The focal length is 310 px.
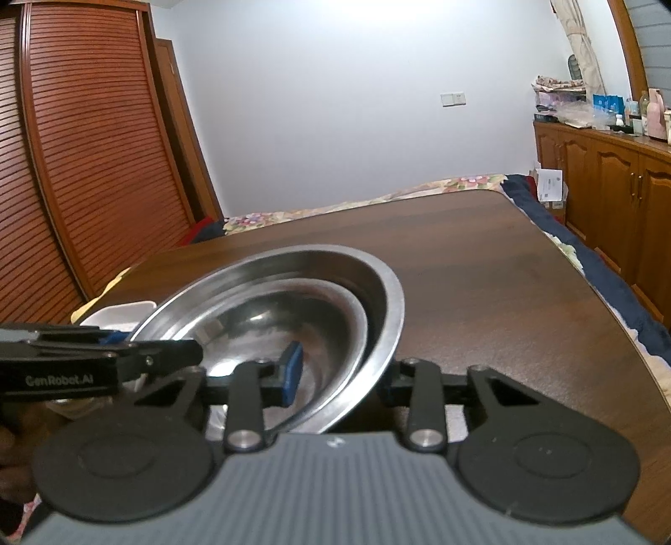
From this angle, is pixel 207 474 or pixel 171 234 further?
pixel 171 234

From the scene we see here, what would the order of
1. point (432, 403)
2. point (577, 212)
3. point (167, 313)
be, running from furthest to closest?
point (577, 212) > point (167, 313) > point (432, 403)

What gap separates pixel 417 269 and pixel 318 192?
214.2cm

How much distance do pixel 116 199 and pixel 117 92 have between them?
48.6 centimetres

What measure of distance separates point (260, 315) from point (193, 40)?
2.748 meters

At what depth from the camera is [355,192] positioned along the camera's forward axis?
2.250 m

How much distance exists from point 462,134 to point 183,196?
1804 millimetres

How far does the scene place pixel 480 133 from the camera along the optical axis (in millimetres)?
1855

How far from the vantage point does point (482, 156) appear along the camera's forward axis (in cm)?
192.8

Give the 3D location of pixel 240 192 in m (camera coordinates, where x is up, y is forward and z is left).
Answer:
(0.689, 2.418, 0.803)

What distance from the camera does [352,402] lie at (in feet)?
0.301

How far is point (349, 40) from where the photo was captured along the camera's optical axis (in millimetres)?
1689

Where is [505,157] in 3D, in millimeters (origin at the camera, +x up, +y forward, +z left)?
(853, 1885, -1201)

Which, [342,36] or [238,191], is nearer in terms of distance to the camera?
[342,36]

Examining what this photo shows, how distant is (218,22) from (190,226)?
69.73 inches

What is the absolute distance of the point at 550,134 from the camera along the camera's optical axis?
149.2cm

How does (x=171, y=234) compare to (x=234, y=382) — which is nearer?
(x=234, y=382)

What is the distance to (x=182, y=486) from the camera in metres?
0.038

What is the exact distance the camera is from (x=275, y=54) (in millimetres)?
1802

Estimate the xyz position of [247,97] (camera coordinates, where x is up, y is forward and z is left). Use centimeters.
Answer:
(135.1, 200.2, 68.9)

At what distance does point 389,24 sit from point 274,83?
3.075ft

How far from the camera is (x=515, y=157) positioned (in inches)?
73.51

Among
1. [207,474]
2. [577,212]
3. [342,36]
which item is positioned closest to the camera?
[207,474]
